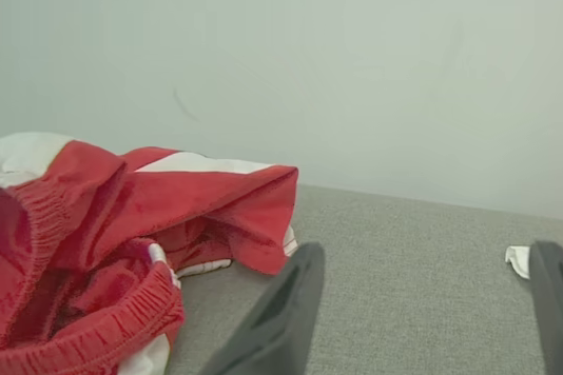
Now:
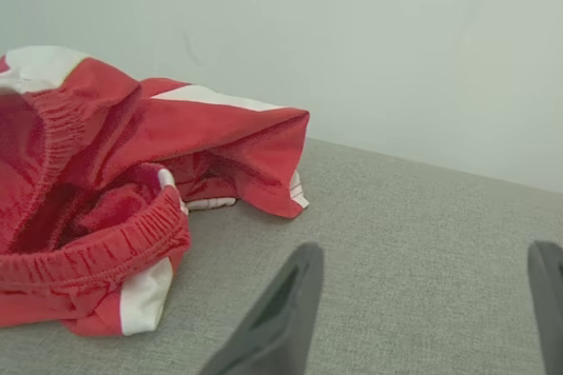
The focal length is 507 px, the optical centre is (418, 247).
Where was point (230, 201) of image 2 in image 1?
[225, 263]
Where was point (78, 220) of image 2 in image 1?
[71, 303]
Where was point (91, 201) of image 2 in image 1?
[83, 282]
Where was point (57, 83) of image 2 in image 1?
[40, 172]
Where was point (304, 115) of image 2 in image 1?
[292, 171]
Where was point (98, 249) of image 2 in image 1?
[90, 336]
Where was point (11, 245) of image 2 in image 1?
[3, 339]
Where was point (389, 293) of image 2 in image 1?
[389, 347]
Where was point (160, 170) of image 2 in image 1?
[150, 245]
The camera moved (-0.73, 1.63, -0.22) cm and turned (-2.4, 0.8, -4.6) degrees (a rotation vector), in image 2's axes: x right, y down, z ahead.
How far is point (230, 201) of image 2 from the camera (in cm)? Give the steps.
In image 1: (225, 263)
Lens distortion: small
Corrected for the turn = (225, 263) rotated by (2.4, -0.8, 4.6) degrees = (217, 226)
Parallax in y = 226 - 201 = 25 px
Pixels from centre = 226 - 247 = -21 px
Depth = (focal length * move down - pixels from centre * move ahead) / parallax = (507 * 1.63 - (-21) * (-0.22)) / 25 = (826.41 - 4.62) / 25 = 821.79 / 25 = 32.9 cm
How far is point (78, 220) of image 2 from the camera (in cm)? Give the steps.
In image 1: (71, 303)
Lens distortion: too large to triangulate
Depth ≈ 24.5 cm
